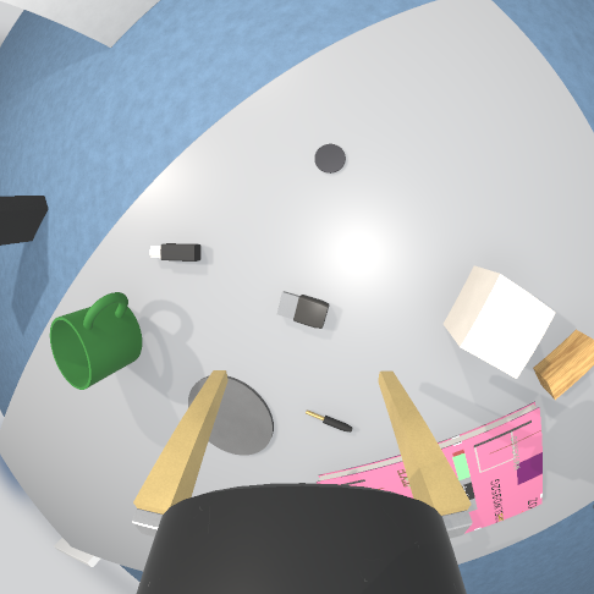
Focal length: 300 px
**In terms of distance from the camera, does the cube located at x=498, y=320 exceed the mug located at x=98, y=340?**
no

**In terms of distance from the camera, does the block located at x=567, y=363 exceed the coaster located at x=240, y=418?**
no

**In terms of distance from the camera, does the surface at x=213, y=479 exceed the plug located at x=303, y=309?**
yes

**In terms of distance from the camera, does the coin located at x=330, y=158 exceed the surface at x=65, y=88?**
no

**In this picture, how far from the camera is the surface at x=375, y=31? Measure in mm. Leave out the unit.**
179

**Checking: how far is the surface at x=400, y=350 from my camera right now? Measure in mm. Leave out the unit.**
229

